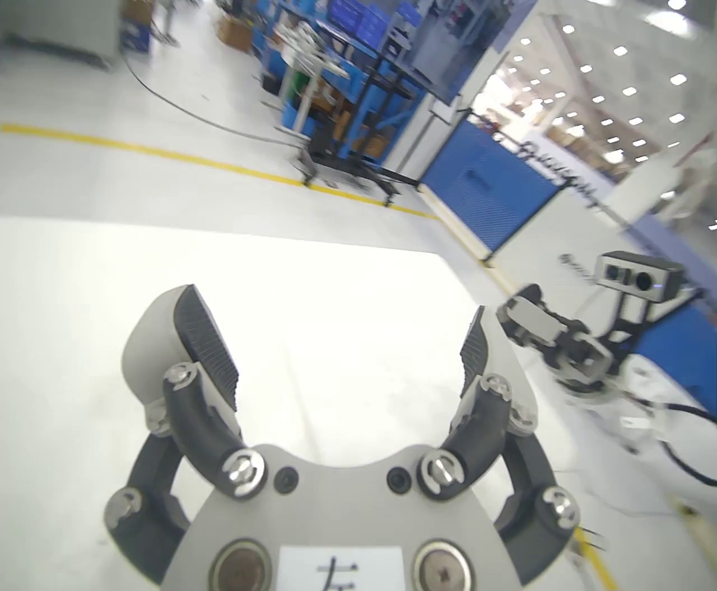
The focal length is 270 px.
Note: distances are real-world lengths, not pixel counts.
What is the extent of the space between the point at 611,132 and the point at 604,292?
513.1 centimetres

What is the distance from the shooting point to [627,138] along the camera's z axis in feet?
15.461

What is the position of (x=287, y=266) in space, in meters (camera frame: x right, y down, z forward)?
(-0.104, -0.050, 0.457)

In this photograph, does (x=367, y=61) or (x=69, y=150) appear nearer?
(x=69, y=150)

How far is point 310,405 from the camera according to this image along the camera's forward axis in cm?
32.9

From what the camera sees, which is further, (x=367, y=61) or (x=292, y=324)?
(x=367, y=61)

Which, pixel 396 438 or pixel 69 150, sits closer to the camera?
pixel 396 438

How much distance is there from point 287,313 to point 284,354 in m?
0.068

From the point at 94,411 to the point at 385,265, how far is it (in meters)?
0.528

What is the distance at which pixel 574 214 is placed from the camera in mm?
2354

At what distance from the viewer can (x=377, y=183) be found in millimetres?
2705

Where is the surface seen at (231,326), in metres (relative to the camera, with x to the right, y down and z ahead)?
(-0.150, 0.039, 0.341)

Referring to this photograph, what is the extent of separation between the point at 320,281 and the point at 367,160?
2.919m

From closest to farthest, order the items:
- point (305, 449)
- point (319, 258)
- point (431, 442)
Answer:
point (305, 449), point (431, 442), point (319, 258)

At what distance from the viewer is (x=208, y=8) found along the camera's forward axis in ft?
15.603

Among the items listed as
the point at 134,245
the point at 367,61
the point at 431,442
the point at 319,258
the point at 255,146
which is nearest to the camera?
the point at 134,245

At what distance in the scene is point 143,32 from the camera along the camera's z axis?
2.211 meters

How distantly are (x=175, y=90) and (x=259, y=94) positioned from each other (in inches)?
47.54

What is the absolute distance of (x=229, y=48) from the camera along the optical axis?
3.809 m

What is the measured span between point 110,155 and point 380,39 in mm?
1803

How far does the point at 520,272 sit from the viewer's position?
2767 mm

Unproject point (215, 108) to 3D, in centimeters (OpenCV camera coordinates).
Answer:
(-118.1, -166.3, 229.9)

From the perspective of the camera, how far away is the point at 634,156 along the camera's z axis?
4.688m
